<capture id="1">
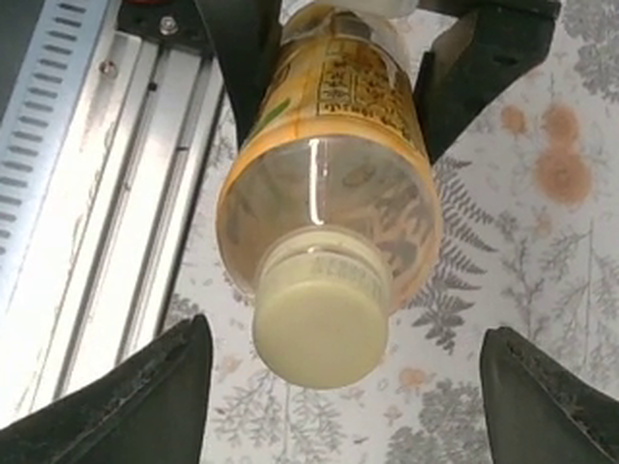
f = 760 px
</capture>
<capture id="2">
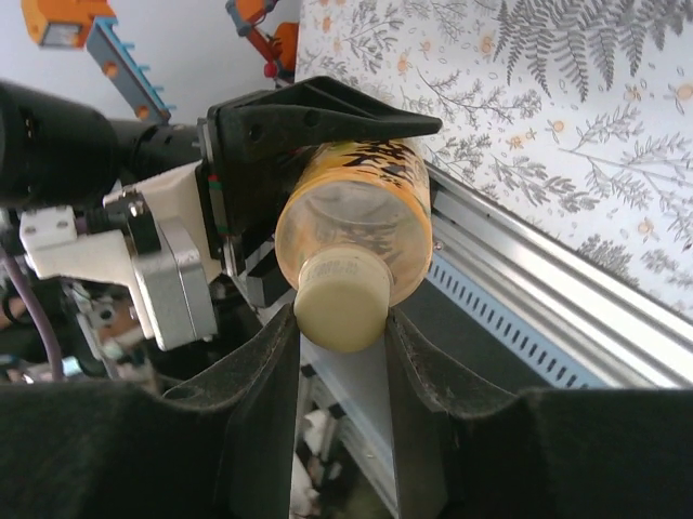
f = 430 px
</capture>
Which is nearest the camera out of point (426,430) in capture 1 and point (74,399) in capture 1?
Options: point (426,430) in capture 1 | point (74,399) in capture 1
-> point (74,399) in capture 1
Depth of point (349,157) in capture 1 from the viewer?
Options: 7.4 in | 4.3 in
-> 7.4 in
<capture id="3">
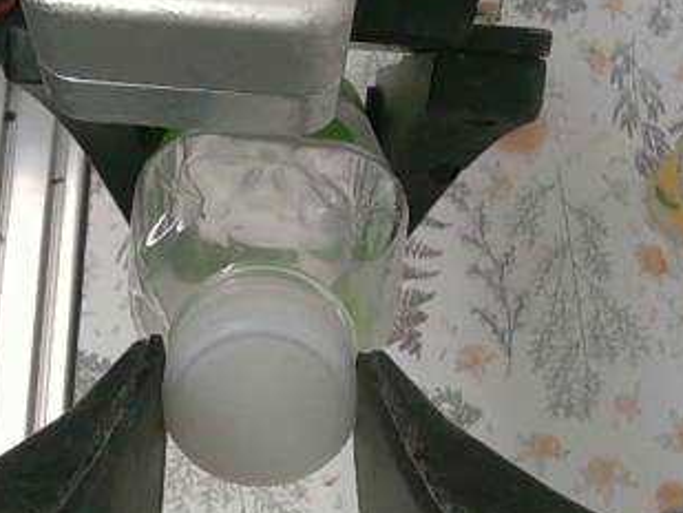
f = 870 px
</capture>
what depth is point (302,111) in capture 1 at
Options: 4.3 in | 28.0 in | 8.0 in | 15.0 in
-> 8.0 in
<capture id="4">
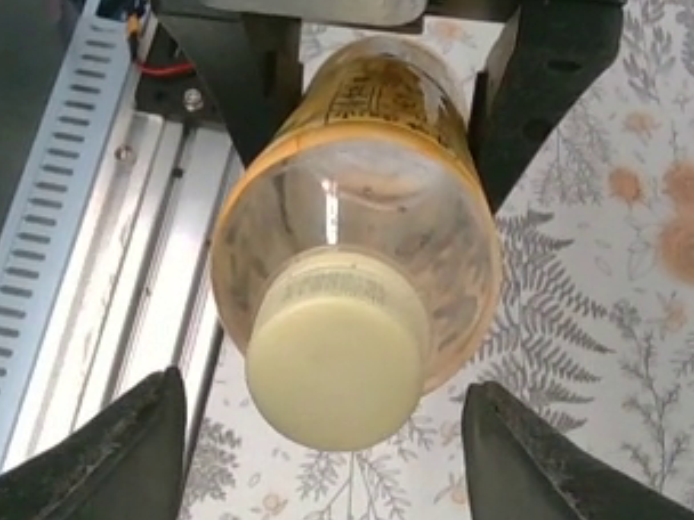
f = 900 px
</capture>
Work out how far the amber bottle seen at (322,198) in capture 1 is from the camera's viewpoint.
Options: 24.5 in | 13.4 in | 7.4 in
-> 7.4 in
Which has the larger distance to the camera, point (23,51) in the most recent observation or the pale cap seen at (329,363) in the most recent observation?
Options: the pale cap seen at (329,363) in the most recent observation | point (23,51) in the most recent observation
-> point (23,51) in the most recent observation
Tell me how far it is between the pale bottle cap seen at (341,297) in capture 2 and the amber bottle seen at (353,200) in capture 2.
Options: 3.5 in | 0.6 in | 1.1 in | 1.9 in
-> 1.9 in
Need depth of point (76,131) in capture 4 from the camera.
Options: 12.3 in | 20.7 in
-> 20.7 in
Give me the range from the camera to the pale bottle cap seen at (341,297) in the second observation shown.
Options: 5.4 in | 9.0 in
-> 5.4 in
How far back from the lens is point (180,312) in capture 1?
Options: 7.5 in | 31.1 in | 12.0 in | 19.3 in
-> 19.3 in
